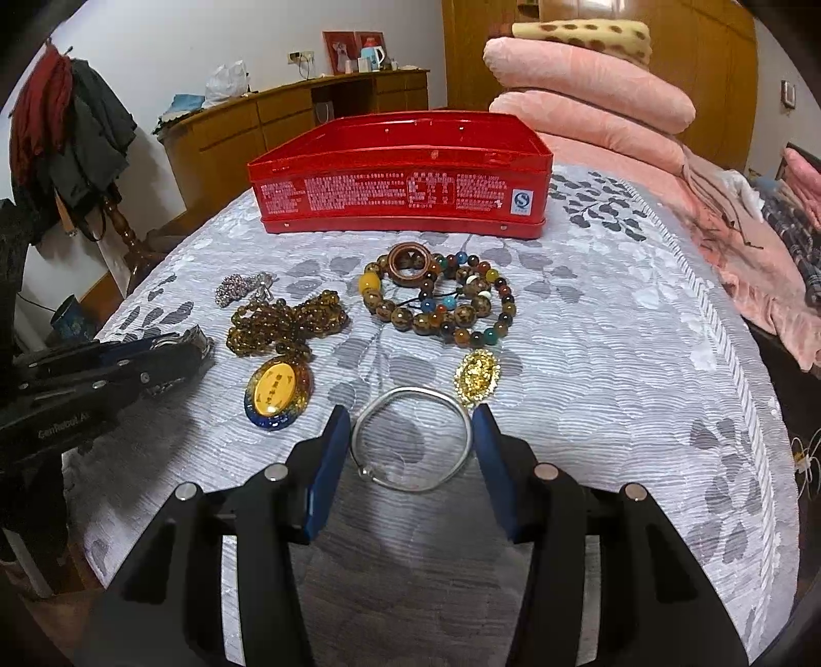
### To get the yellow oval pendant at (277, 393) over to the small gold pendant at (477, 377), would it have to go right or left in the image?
right

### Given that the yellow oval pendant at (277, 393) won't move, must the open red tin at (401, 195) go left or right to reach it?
left

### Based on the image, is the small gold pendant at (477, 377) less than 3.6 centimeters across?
Yes

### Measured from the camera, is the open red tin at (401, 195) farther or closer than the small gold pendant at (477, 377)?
farther

